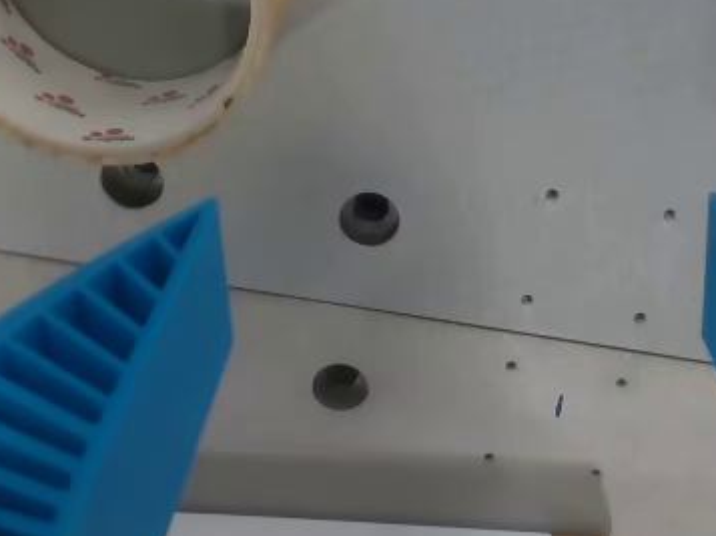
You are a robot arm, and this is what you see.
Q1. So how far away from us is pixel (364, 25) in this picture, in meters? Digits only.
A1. 0.336

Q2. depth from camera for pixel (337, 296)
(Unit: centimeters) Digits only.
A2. 37.7

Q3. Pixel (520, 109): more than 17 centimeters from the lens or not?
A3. yes

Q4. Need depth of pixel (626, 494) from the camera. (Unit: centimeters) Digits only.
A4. 40.5

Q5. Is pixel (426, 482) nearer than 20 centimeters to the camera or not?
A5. no

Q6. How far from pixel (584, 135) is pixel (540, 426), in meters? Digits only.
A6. 0.103

